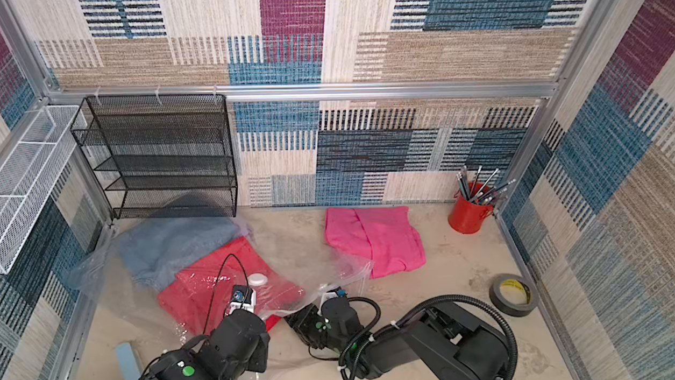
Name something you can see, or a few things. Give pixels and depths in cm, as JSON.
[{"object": "black mesh shelf rack", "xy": [151, 155], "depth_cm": 111.5}, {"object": "grey tape roll", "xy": [512, 289], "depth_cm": 103.4}, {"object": "red pen holder cup", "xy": [473, 203], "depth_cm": 107.3}, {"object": "blue denim jeans", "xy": [156, 249], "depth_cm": 105.0}]
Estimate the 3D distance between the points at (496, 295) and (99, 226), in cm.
112.6
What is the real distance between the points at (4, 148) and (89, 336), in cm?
45.3
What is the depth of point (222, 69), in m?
0.927
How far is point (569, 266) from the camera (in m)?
0.969
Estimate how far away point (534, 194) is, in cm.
109.8
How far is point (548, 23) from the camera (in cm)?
86.6
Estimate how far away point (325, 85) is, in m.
0.967
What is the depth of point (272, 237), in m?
1.120
